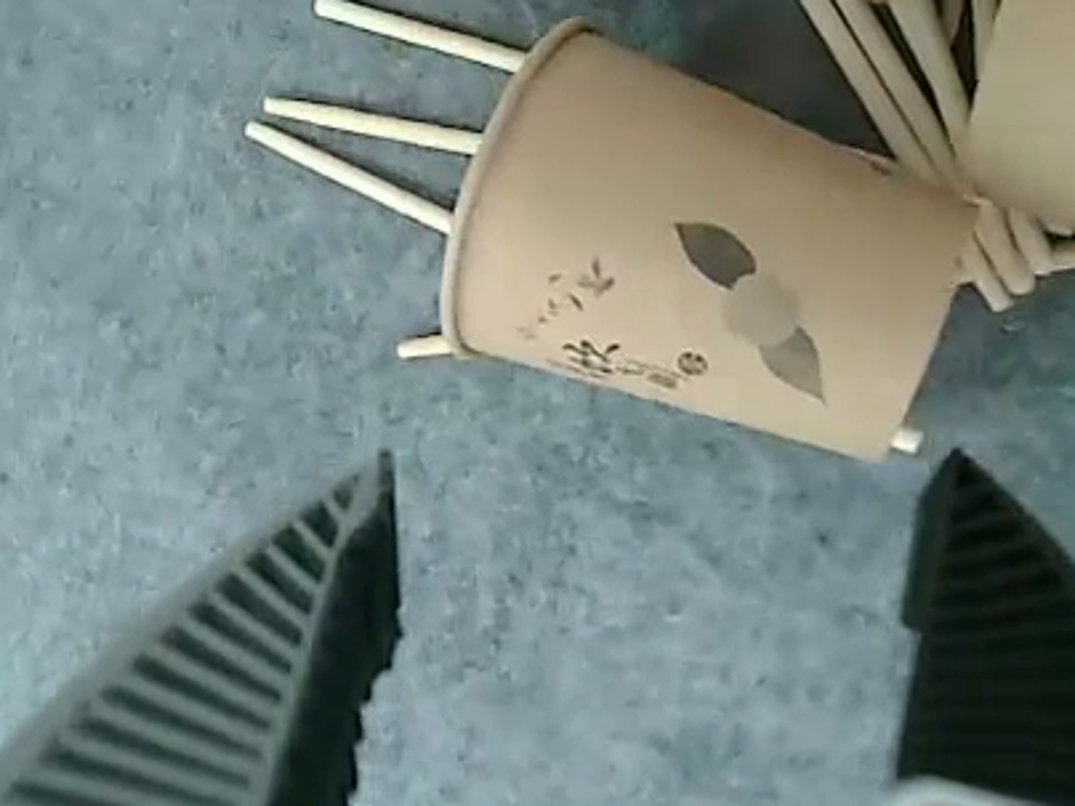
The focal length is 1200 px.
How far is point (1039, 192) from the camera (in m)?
0.210
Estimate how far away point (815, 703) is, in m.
0.267
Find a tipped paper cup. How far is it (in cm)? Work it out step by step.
Pixel: (722, 277)
Opposite edges: (471, 168), (932, 348)
Size in the image = sqrt((932 - 471)^2 + (348 - 168)^2) = 495 px
Actual size ≈ 9.0 cm
Depth = focal length * actual size / size in the image = 1200 * 9.0 / 495 = 21.8 cm
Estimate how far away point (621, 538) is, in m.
0.286
